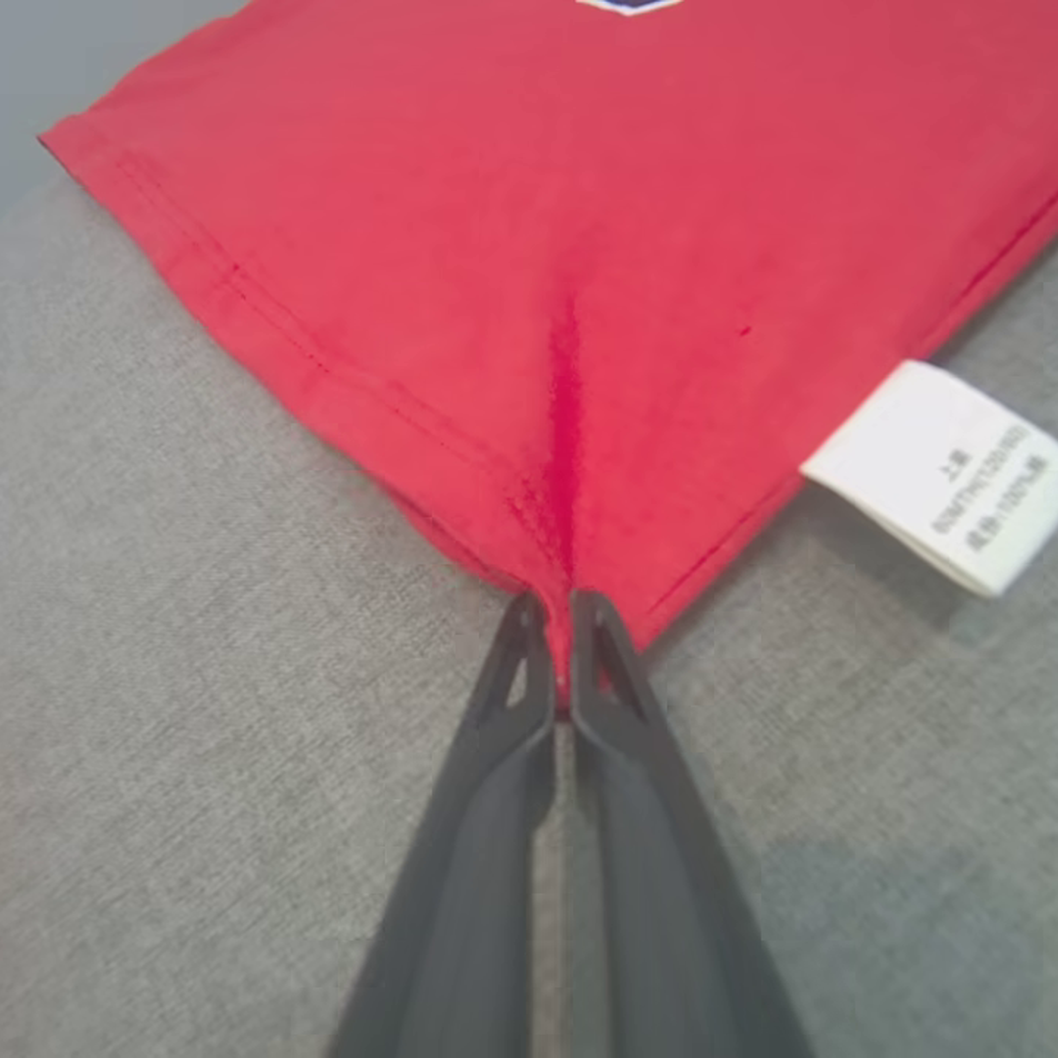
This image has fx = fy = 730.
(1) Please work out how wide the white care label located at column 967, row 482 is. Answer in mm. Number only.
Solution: 30
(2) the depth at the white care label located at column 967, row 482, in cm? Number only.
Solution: 9.6
